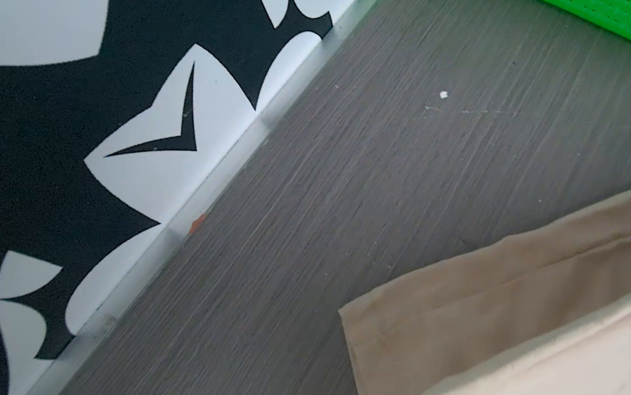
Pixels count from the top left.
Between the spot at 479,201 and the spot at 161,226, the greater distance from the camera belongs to the spot at 161,226.
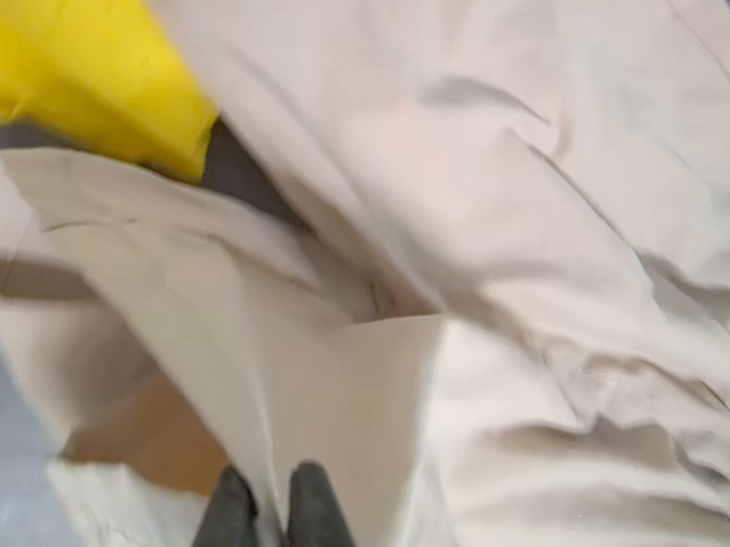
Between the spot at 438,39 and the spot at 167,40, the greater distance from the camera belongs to the spot at 438,39.
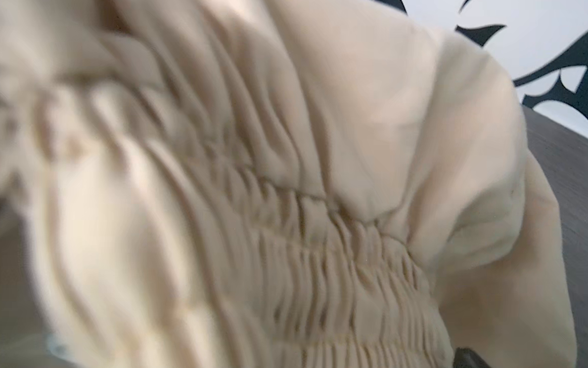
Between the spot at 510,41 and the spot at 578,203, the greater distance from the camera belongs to the spot at 510,41.
